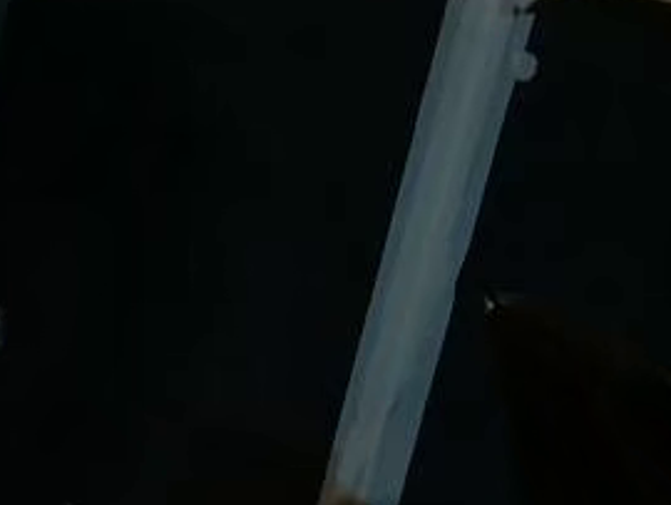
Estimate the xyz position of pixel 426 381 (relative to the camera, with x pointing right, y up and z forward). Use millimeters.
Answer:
(57, -84, 685)

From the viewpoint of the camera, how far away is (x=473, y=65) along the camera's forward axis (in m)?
0.631

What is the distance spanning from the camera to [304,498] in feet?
2.283

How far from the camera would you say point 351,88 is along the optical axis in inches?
24.92

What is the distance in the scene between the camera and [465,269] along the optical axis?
67.2 centimetres

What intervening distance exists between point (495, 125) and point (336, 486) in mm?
259

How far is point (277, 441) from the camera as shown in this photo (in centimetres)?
67.9

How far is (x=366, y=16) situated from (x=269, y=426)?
27.2 centimetres

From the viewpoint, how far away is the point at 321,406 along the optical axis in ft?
2.216

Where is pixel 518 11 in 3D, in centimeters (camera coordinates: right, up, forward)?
(10.9, 14.7, 63.1)

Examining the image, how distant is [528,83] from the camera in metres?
0.640

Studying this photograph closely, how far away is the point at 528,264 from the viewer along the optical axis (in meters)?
0.675

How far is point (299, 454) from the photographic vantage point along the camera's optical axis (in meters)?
0.684

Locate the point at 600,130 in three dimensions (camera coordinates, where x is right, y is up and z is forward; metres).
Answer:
(0.159, 0.076, 0.648)

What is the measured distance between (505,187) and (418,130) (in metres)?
0.068

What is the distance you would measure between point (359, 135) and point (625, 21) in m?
0.173
